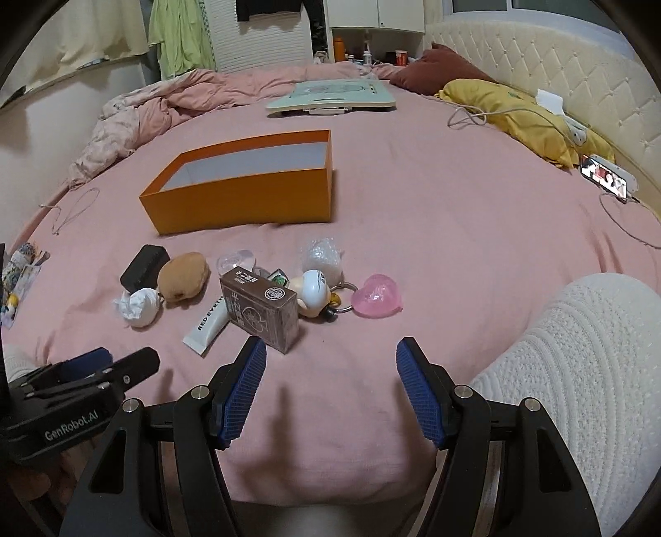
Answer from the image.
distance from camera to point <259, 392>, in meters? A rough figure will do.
0.15
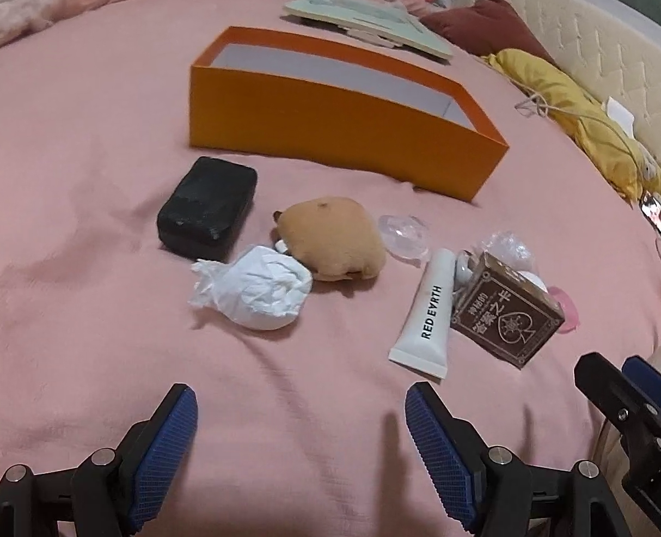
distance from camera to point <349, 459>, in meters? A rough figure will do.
0.12
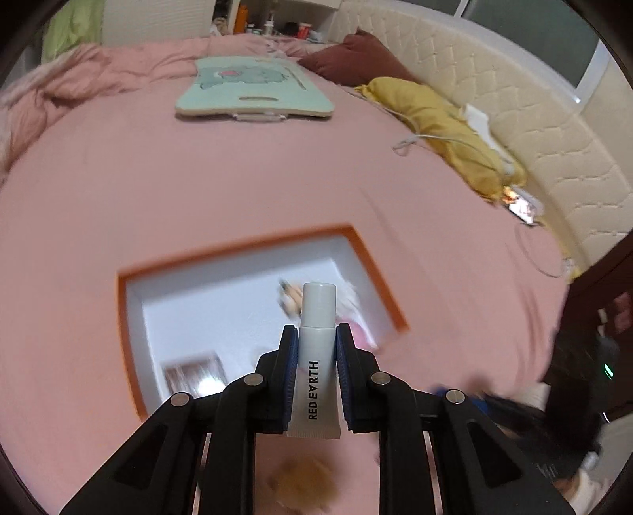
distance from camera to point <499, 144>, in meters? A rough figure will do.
0.65
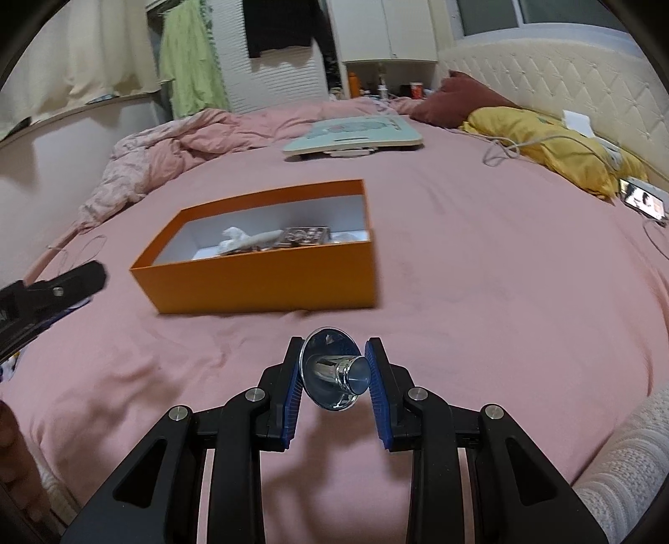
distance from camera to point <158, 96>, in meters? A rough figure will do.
1.16
